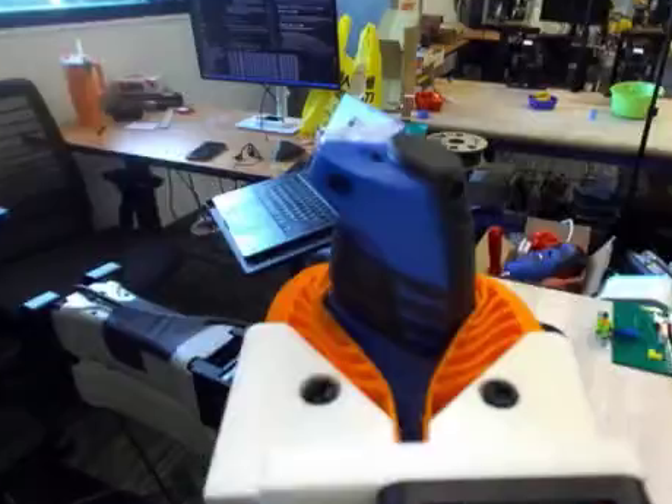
**Point 472,53 vs point 47,437: is the first one nearer the camera? Yes or no?**
No.

**Judging by depth only, is point 202,85 nearer to the viewer than point 224,119? Yes or no?**
No.

**Could you check if point 615,104 is closer to the camera than 4 m? Yes or no?**
Yes.

**Between point 202,85 and point 47,437, what's the distance? Answer in meters. No need to be exact. Number only.**
1.9

**If I'm looking through this camera, how far away is point 538,116? Answer in meters. No need to be exact. Number only.**
2.4

**I need to know: is point 583,113 over 5 m from the camera? Yes or no?**
No.

